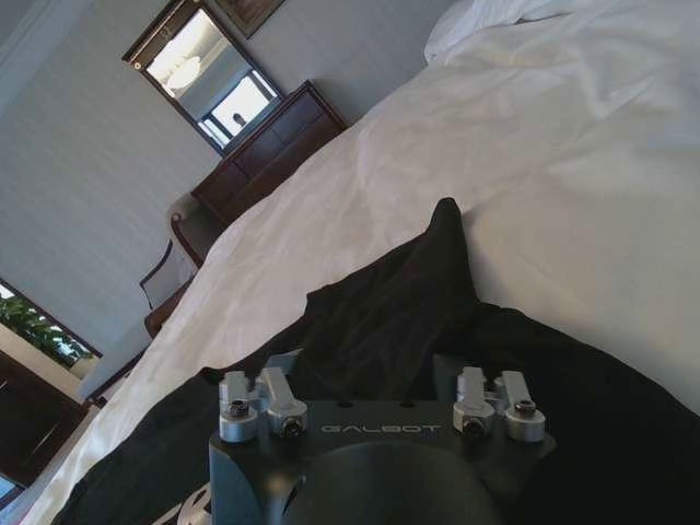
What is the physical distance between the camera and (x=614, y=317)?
0.19 metres

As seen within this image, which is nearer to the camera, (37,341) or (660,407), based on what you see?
(660,407)

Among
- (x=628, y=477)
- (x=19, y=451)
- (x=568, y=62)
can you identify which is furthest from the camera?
(x=19, y=451)

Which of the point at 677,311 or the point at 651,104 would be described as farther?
the point at 651,104

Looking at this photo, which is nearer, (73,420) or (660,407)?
(660,407)

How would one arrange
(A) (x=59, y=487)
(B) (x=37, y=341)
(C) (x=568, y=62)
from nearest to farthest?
1. (C) (x=568, y=62)
2. (A) (x=59, y=487)
3. (B) (x=37, y=341)

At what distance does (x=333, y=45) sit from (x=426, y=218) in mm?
3134

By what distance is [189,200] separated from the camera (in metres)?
3.05

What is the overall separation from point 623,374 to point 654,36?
33.9 cm

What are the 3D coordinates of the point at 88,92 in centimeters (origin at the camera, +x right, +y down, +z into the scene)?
(-196.7, -132.8, 324.2)

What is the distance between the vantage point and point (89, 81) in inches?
126.38

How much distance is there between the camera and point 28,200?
11.699 feet

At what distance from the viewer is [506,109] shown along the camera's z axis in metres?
0.48

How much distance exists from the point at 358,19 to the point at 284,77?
2.198ft

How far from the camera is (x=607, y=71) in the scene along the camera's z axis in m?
0.38

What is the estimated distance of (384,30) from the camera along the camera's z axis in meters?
3.10

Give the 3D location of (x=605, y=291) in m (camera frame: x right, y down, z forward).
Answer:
(0.123, 0.012, 0.202)

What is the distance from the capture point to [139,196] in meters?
3.57

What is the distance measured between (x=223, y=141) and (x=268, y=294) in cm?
309.8

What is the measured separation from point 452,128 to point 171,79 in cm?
324.1

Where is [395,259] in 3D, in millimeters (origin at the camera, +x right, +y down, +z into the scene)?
(47, -6, 408)

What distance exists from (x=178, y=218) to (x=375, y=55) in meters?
1.85

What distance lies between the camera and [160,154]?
3436 mm
